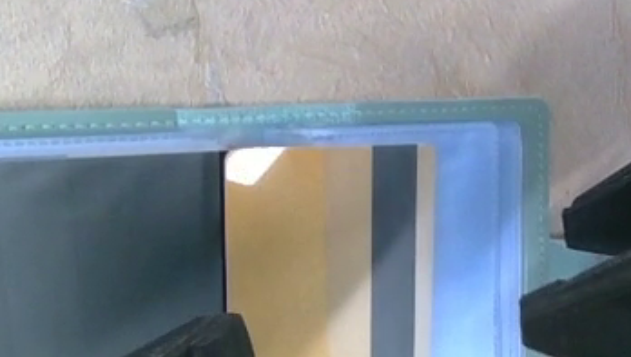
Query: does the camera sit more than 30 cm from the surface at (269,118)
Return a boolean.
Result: false
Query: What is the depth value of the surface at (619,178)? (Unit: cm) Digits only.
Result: 18.6
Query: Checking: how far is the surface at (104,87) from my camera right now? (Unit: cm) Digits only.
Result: 18.6
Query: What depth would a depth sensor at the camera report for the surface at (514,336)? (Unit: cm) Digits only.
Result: 22.1
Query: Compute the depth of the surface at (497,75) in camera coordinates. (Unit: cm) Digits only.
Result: 21.3
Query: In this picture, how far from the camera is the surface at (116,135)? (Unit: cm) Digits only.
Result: 18.6
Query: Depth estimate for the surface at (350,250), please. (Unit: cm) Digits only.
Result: 20.4
